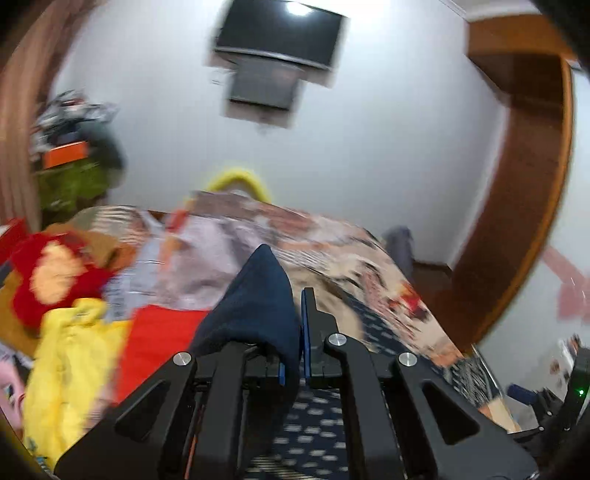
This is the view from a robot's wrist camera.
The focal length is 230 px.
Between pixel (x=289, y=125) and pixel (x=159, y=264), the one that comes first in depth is pixel (x=159, y=264).
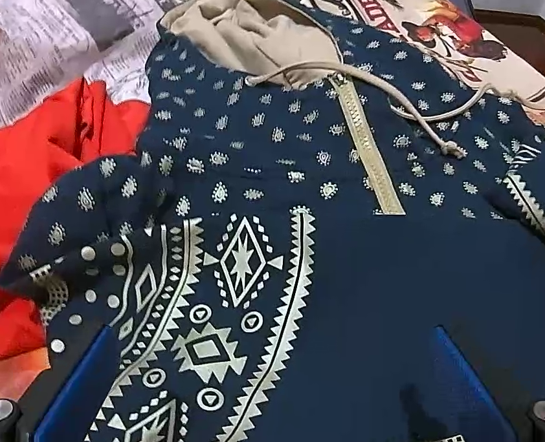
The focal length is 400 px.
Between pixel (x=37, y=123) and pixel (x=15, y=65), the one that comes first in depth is pixel (x=37, y=123).
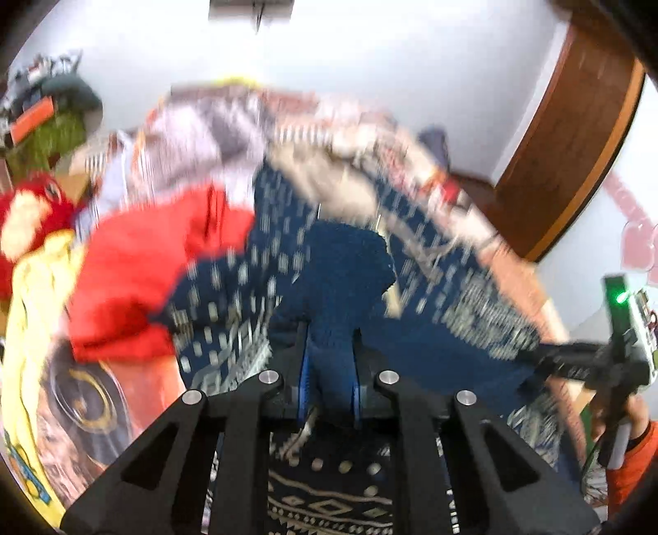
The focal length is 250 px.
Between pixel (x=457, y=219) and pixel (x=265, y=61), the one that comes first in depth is pixel (x=457, y=219).
